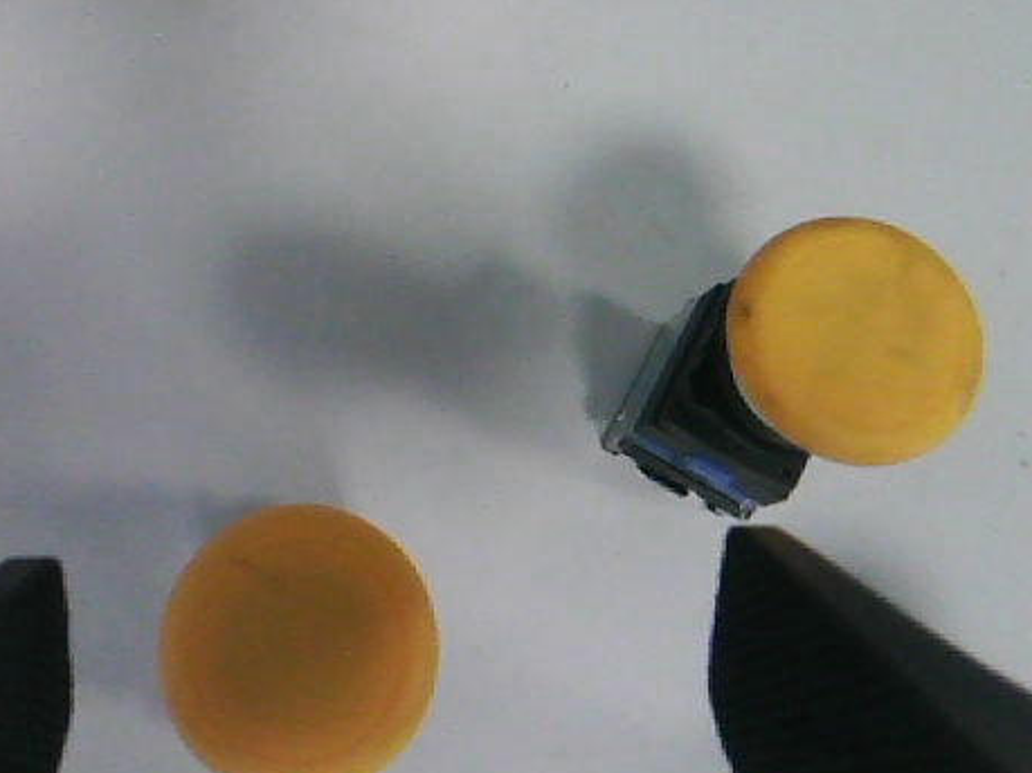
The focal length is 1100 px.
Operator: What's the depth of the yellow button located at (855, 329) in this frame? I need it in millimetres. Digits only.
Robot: 174
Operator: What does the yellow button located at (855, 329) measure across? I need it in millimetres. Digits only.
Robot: 40
